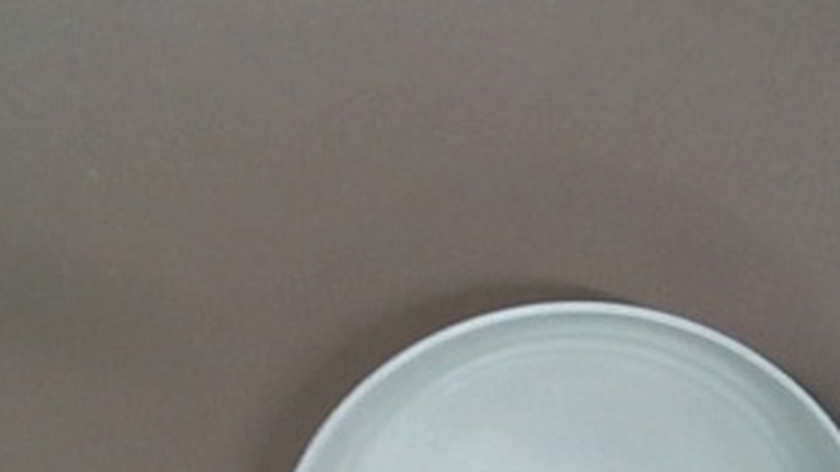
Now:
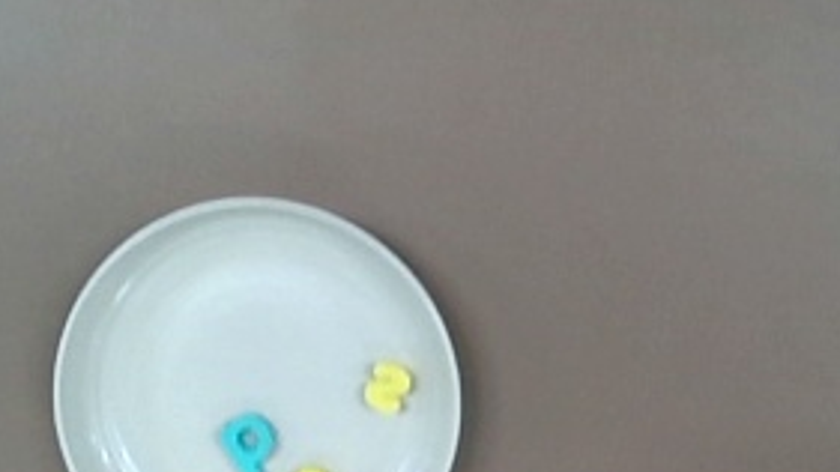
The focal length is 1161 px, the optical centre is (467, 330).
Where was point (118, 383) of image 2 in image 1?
out of view
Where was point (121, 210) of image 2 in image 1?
[462, 249]
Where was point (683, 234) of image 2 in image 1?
out of view
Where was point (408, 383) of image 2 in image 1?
out of view
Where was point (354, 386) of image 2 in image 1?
out of view
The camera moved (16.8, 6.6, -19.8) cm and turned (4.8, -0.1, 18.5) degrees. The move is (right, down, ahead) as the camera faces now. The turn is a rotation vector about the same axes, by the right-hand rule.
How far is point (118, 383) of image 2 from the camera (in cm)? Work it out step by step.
Same point in image 1: out of view, so can't triangulate
Depth by eye ≈ 57.6 cm
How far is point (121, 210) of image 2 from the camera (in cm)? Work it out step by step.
Same point in image 1: (462, 249)
Lens distortion: small
With the camera's turn undone = (462, 249) rotated by (-4.8, 0.1, -18.5) degrees = (454, 350)
Shift in x = 454 - 121 = 333 px
Pixels from centre = 454 - 467 = -13 px
Depth = (focal length * move right - pixels from centre * move ahead) / shift = (1161 * 16.8 - (-13) * (-19.8)) / 333 = (19504.8 - 257.4) / 333 = 19247.4 / 333 = 57.8 cm
